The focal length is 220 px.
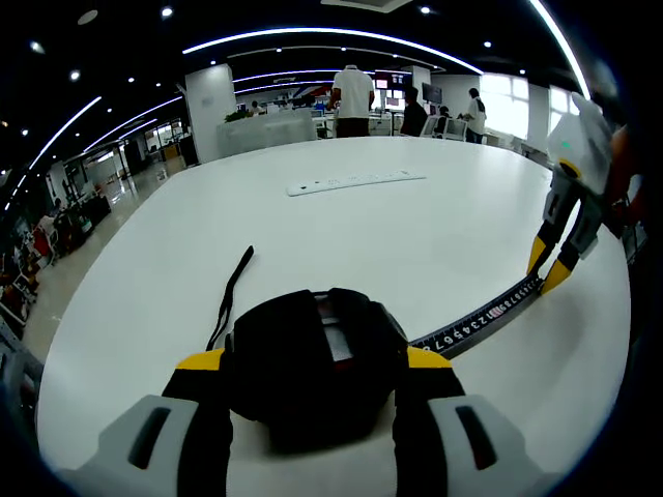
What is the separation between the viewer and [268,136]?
866mm

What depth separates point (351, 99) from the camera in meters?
2.104

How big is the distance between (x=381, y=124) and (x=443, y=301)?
10.964 feet

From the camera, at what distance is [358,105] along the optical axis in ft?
7.013

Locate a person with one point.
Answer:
[355,98]

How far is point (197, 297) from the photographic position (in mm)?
194

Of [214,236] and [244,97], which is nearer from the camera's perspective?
[214,236]

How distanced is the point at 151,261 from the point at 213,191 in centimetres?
26.4

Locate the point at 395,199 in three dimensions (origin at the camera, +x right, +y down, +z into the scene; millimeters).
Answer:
(124, -86, 339)

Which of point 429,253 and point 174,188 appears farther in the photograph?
point 174,188

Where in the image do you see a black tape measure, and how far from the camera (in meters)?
(316, 363), 0.069 meters

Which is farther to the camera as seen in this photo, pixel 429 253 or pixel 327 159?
pixel 327 159

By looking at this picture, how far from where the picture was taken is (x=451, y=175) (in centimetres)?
45.3

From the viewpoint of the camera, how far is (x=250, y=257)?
23.1 centimetres

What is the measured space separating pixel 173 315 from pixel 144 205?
0.536m

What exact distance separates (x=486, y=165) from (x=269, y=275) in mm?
836

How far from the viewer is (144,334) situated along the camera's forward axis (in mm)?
153

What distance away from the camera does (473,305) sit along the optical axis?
0.159 m

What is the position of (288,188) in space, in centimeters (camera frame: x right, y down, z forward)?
(-6.3, -12.0, 40.5)
